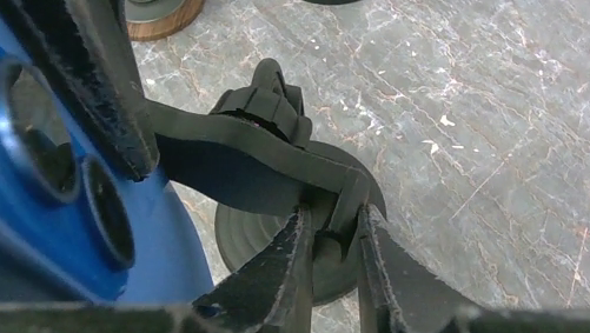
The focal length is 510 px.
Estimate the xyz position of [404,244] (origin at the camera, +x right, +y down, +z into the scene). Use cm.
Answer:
(7.3, 5.1, 33.3)

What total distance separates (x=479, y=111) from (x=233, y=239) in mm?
203

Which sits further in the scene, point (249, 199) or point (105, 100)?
point (249, 199)

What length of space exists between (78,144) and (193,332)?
1.90 inches

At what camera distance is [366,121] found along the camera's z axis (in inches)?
14.75

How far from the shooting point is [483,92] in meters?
0.379

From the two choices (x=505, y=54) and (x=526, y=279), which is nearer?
(x=526, y=279)

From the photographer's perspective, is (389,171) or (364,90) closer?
(389,171)

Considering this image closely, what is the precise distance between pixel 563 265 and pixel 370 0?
25.6cm

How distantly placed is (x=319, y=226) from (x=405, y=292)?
5.9 cm

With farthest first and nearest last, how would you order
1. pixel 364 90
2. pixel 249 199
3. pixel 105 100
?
pixel 364 90
pixel 249 199
pixel 105 100

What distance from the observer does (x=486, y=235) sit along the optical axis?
1.090 feet

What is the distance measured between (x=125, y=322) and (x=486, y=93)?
1.262ft

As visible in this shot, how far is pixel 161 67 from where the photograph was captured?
0.406 meters

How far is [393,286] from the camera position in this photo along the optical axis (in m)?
0.086

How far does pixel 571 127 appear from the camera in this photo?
362 mm

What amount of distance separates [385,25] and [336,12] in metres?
0.043

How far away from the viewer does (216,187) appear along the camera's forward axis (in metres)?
0.150

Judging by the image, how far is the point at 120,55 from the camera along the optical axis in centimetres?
8.5

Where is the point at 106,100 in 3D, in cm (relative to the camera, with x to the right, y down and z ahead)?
(-2.8, -1.0, 7.9)

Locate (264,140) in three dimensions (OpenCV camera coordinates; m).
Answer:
(-0.008, -0.007, 0.140)

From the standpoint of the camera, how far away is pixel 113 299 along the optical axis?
0.068m

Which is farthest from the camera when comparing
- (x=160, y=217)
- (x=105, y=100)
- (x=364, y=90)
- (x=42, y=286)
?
(x=364, y=90)
